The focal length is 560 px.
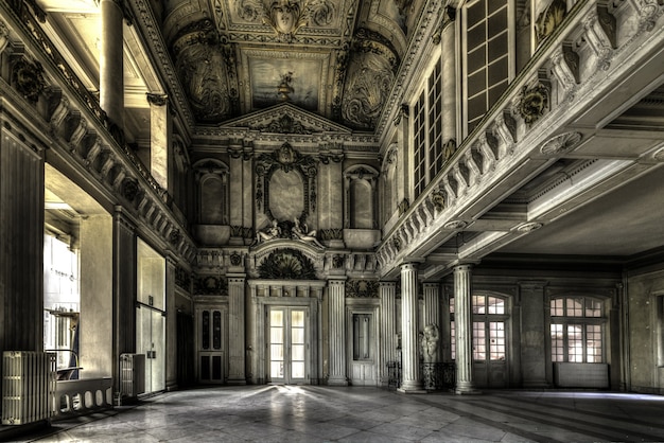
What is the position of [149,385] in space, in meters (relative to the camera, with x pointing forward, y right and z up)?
(14.81, -4.87, -4.36)

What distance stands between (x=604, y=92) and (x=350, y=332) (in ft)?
53.8

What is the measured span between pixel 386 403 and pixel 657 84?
9.61 m

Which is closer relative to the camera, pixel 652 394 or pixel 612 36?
pixel 612 36

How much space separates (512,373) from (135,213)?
14.6 meters

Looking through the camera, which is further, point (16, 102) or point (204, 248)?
point (204, 248)

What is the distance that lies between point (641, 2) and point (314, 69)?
16.7m

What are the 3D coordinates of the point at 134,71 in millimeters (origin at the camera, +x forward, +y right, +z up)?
(15312, -5440, 4127)

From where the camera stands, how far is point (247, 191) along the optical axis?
2170cm

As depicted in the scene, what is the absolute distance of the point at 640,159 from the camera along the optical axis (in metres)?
7.49

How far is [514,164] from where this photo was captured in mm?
8039

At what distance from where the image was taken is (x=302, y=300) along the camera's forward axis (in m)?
21.0

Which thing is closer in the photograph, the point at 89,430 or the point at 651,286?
the point at 89,430

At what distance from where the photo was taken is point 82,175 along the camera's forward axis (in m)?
9.76

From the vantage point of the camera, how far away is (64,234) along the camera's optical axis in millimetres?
17969

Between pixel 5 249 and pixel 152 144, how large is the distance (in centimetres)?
968

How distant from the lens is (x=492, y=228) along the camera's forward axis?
11.9 meters

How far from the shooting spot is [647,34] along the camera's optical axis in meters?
4.97

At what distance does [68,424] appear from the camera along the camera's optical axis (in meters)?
8.67

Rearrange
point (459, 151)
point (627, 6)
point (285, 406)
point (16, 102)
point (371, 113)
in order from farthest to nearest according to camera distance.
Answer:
1. point (371, 113)
2. point (285, 406)
3. point (459, 151)
4. point (16, 102)
5. point (627, 6)

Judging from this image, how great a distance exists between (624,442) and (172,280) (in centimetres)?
1281

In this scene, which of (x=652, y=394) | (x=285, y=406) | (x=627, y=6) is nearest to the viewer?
(x=627, y=6)

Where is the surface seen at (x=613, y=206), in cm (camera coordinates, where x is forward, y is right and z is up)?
(1175, 594, 32)
